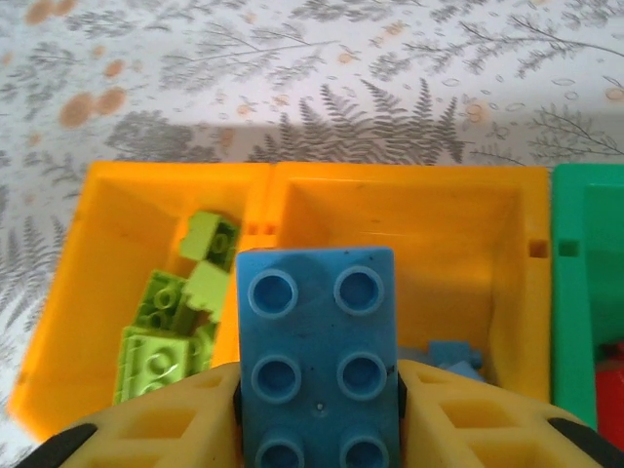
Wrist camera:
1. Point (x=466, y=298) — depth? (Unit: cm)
It's 21.4 cm away.
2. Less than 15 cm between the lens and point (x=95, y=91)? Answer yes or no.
No
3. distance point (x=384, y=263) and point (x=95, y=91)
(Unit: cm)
Best guess: 39.9 cm.
